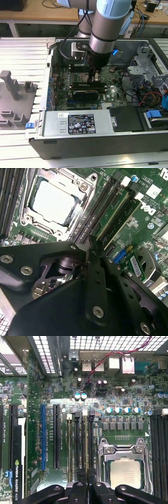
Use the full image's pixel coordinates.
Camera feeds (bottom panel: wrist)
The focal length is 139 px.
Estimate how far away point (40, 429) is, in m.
0.179
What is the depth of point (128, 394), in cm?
20.9
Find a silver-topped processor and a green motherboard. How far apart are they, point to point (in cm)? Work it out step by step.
Silver-topped processor: pixel (126, 472), depth ≈ 19.2 cm
Green motherboard: pixel (120, 406), depth ≈ 20.6 cm
Gap across the image ≈ 9.5 cm
Depth gap = 20.6 - 19.2 = 1.4 cm
Total distance = sqrt(gap across the image^2 + depth gap^2) = sqrt(9.5^2 + 1.4^2) = 9.6 cm
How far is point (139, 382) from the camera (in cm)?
21.1
